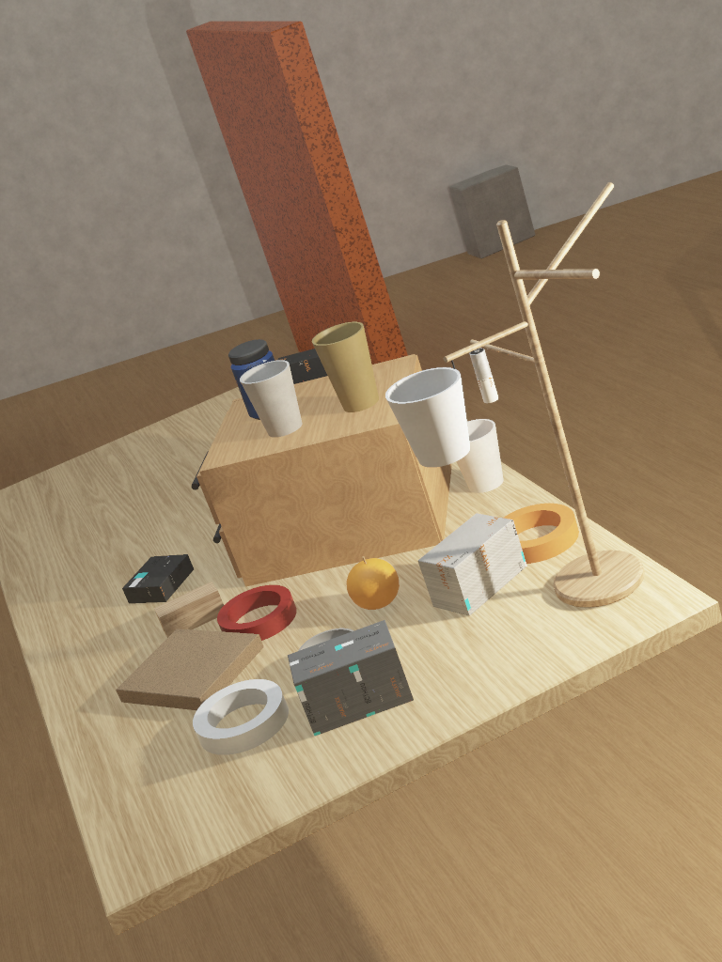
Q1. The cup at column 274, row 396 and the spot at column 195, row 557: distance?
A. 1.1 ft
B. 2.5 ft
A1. A

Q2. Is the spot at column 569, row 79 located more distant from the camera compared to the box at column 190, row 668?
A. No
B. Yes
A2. B

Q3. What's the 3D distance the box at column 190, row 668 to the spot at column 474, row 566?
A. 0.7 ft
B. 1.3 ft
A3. B

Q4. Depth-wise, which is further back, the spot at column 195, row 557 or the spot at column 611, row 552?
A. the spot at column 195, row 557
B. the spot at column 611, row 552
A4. A

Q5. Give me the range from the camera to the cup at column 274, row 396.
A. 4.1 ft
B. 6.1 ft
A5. B

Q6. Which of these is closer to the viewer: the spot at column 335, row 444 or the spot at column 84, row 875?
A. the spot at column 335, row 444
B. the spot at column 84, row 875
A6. A

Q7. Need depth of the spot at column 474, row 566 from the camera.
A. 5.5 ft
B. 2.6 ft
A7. A

